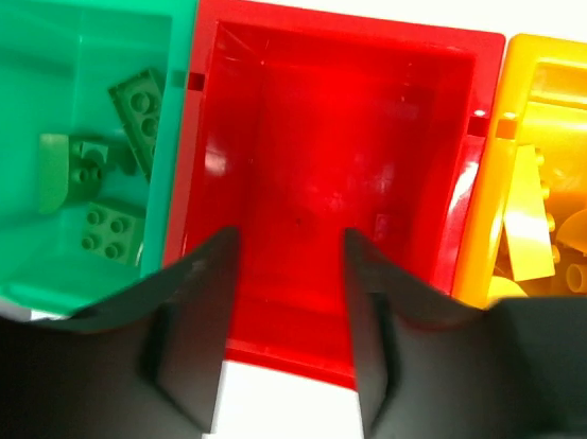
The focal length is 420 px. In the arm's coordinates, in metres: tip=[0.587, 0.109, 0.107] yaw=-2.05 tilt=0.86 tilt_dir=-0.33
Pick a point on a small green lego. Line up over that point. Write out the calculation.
Small green lego: at (115, 224)
Going straight down, the gripper lands at: (322, 212)
Error right in the image: about -0.119 m
Error up in the image: about -0.007 m
Image right, in the arm's axes = (cos(yaw), sin(yaw)) = (cos(-2.05), sin(-2.05)) = (-0.461, -0.887)
Image up, in the arm's axes = (-sin(yaw), cos(yaw)) = (0.887, -0.461)
Move = error right * image right + error up * image up = -0.119 * (-0.461, -0.887) + (-0.007) * (0.887, -0.461) = (0.049, 0.109) m
New position = tip + move = (0.587, 0.109) + (0.049, 0.109) = (0.636, 0.218) m
Length of the move = sqrt(0.049^2 + 0.109^2) = 0.120 m
Lined up before the move (within 0.02 m)? 0.120 >= 0.02, so no
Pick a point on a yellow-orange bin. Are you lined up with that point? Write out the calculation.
Yellow-orange bin: at (570, 94)
Going straight down, the gripper lands at: (322, 212)
Error right in the image: about 0.118 m
Error up in the image: about 0.058 m
Image right, in the arm's axes = (cos(yaw), sin(yaw)) = (cos(-2.05), sin(-2.05)) = (-0.461, -0.887)
Image up, in the arm's axes = (-sin(yaw), cos(yaw)) = (0.887, -0.461)
Move = error right * image right + error up * image up = 0.118 * (-0.461, -0.887) + 0.058 * (0.887, -0.461) = (-0.003, -0.131) m
New position = tip + move = (0.587, 0.109) + (-0.003, -0.131) = (0.584, -0.022) m
Length of the move = sqrt((-0.003)^2 + (-0.131)^2) = 0.131 m
Lined up (within 0.02 m)? 0.131 >= 0.02, so no
